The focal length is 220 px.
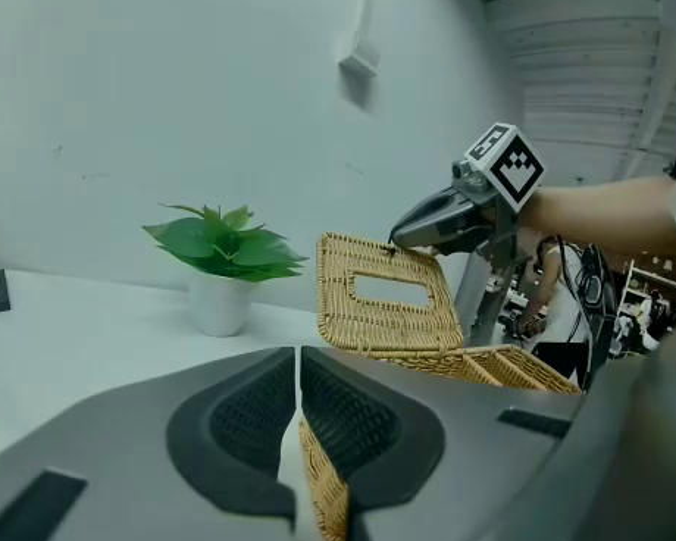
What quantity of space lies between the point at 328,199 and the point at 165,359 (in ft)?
1.430

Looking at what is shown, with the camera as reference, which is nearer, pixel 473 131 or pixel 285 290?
pixel 285 290

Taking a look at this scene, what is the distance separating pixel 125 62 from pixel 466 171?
1.785 feet

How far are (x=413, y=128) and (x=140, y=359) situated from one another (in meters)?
0.820

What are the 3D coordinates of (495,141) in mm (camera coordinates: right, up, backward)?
(178, 131, -199)

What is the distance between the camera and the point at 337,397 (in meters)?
0.087

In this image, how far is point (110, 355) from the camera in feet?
0.559

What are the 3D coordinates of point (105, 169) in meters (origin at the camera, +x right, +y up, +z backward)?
(-0.364, 0.152, -0.211)

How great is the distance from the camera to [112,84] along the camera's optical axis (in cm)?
16.3

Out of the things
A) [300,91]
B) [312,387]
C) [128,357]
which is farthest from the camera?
[300,91]

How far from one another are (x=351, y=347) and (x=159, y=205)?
1.208ft

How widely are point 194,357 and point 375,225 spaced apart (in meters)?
0.532

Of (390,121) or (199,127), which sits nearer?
(199,127)

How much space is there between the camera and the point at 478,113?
2.810 ft

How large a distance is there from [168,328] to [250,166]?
312 mm

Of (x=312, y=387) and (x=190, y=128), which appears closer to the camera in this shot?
(x=312, y=387)

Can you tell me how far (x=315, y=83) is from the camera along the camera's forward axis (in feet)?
1.230

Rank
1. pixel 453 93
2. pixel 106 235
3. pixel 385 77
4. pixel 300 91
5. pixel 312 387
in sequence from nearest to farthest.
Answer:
pixel 312 387
pixel 106 235
pixel 300 91
pixel 385 77
pixel 453 93

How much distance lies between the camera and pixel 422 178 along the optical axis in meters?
0.694

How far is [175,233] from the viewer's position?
206 mm

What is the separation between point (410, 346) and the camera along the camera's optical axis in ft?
0.757

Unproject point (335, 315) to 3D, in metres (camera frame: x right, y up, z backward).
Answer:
(-0.002, -0.044, -0.220)

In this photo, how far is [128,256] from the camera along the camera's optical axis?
28.2cm
